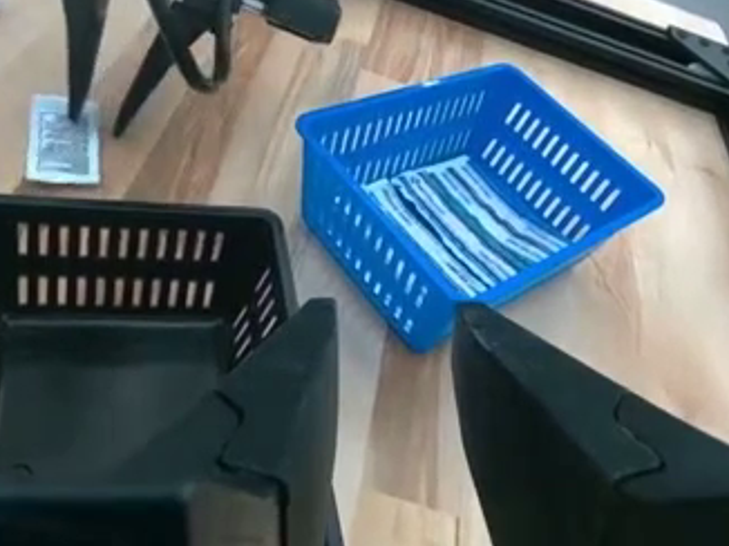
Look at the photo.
distance from camera to the black basket @ (106,336), in mm? Just the number. 280
pointing at the black basket @ (106,336): required horizontal and vertical move
Use mm. Just the number. Count right and up as positive. (-97, -91)
Is the packet to the gripper's left or to its right? left
To get my fingers lined up with the blue basket @ (481,191), which way and how far do I move sideways, in mm? Just the number. Count right as positive. 74
Compute the distance along the gripper's forward axis from the finger tips to the packet. Use mm. Just the number. 237
